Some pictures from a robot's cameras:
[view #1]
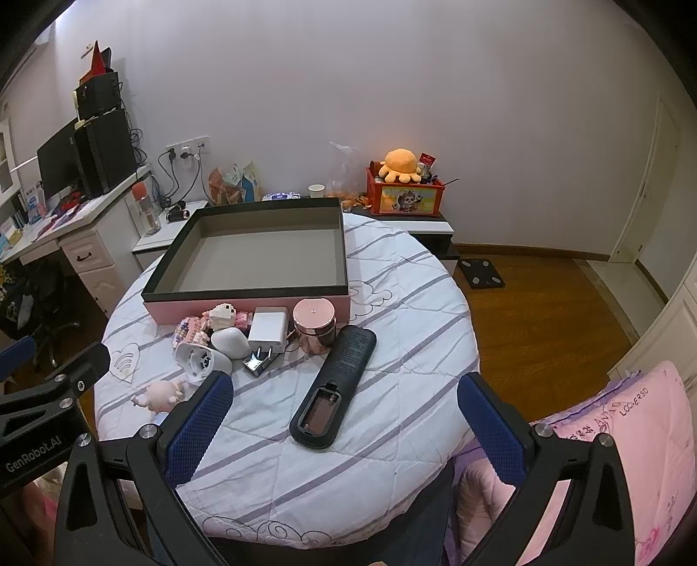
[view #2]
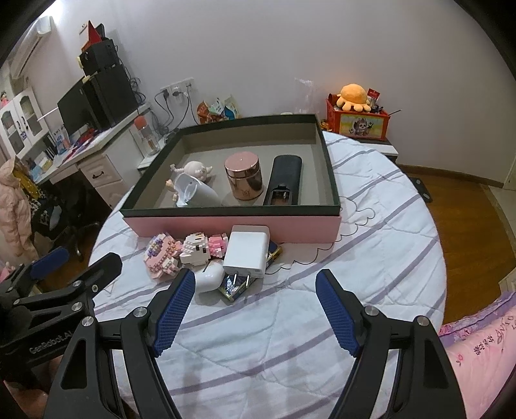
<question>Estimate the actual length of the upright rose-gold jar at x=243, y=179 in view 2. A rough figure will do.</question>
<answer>6 cm</answer>
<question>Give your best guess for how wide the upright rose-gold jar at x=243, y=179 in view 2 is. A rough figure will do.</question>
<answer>4 cm</answer>
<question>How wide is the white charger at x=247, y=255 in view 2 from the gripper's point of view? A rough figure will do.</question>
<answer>4 cm</answer>
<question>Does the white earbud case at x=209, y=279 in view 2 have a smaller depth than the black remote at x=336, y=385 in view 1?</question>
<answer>Yes</answer>
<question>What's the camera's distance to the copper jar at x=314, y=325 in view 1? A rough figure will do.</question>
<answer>26 cm</answer>
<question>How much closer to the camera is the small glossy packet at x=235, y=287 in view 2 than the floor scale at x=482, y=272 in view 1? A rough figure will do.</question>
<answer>123 cm</answer>
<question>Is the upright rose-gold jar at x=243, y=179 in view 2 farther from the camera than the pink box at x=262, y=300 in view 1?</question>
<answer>No</answer>
